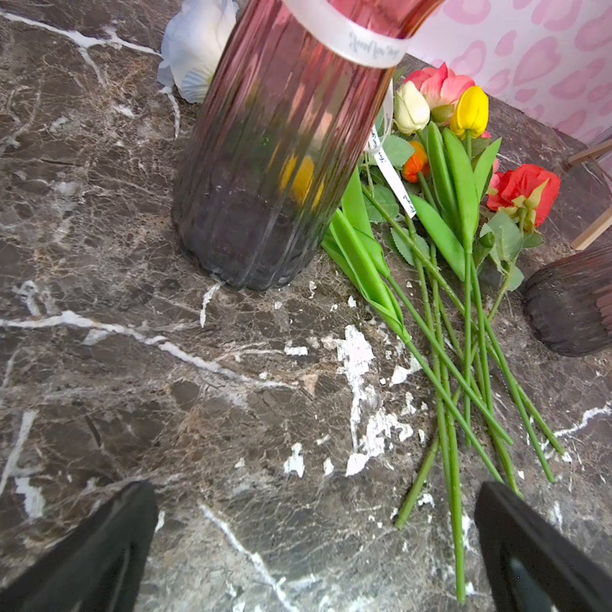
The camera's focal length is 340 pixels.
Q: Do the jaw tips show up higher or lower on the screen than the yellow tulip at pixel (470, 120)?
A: The jaw tips are lower in the photo.
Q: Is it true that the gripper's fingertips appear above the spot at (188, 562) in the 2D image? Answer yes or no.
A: Yes.
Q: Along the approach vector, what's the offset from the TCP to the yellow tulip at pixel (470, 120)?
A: Roughly 31.9 cm ahead of the tips.
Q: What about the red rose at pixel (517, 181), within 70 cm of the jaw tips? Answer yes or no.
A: yes
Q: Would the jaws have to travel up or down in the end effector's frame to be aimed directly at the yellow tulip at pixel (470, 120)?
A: Move up.
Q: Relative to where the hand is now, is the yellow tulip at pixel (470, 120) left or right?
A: Looks like right.
